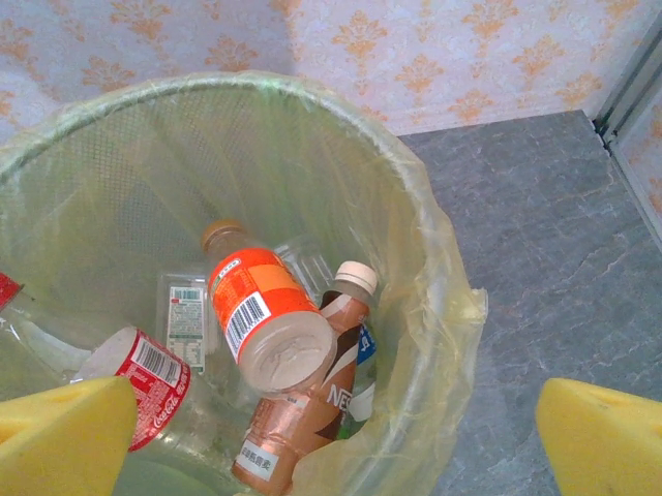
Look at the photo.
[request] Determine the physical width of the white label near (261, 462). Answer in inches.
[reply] 0.6 inches.
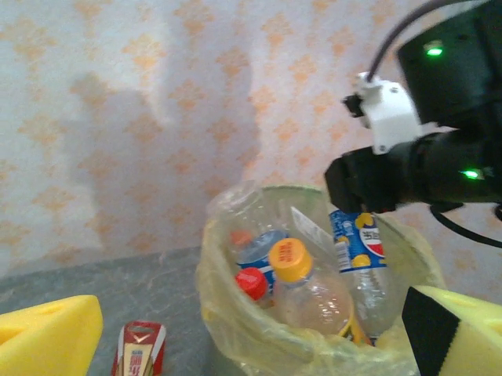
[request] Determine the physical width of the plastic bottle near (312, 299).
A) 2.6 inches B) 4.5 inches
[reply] A) 2.6 inches
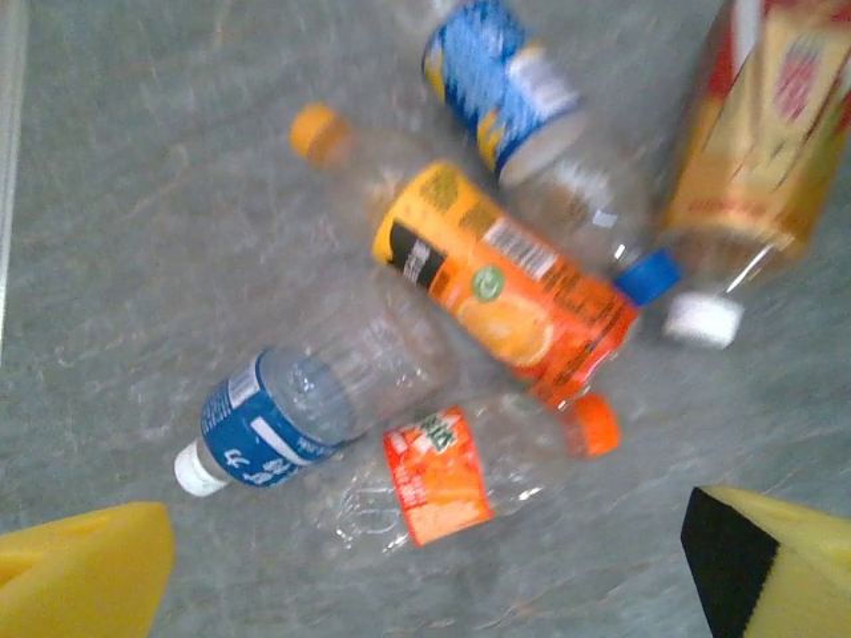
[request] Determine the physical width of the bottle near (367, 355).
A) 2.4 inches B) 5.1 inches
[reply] A) 2.4 inches
